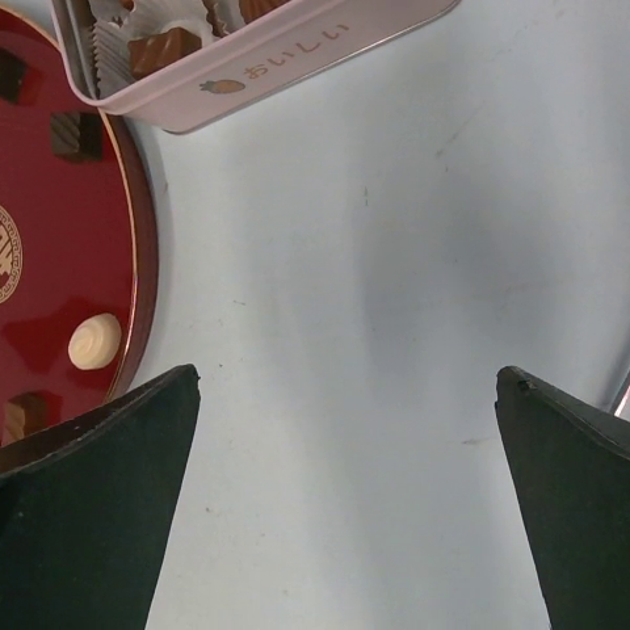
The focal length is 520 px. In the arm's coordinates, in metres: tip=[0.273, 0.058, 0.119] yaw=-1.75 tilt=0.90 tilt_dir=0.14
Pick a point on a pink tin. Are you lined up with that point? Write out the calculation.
Pink tin: at (307, 36)
Going straight down, the gripper lands at: (428, 343)
Error right in the image ≈ -0.042 m
Error up in the image ≈ 0.133 m
Image right, in the arm's axes = (cos(yaw), sin(yaw)) = (cos(-1.75), sin(-1.75)) = (-0.178, -0.984)
Image up, in the arm's axes = (-sin(yaw), cos(yaw)) = (0.984, -0.178)
Move = error right * image right + error up * image up = -0.042 * (-0.178, -0.984) + 0.133 * (0.984, -0.178) = (0.138, 0.018) m
Target = tip + move = (0.273, 0.058) + (0.138, 0.018) = (0.411, 0.076) m
Distance to move = sqrt(0.138^2 + 0.018^2) = 0.139 m
Lined up (within 0.02 m)? 0.139 >= 0.02, so no
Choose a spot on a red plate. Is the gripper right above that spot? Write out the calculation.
Red plate: at (76, 223)
Going straight down, the gripper lands at: (428, 343)
Error right in the image ≈ -0.214 m
Error up in the image ≈ 0.067 m
Image right, in the arm's axes = (cos(yaw), sin(yaw)) = (cos(-1.75), sin(-1.75)) = (-0.178, -0.984)
Image up, in the arm's axes = (-sin(yaw), cos(yaw)) = (0.984, -0.178)
Move = error right * image right + error up * image up = -0.214 * (-0.178, -0.984) + 0.067 * (0.984, -0.178) = (0.104, 0.199) m
Target = tip + move = (0.273, 0.058) + (0.104, 0.199) = (0.377, 0.257) m
Distance to move = sqrt(0.104^2 + 0.199^2) = 0.225 m
Lined up (within 0.02 m)? 0.225 >= 0.02, so no
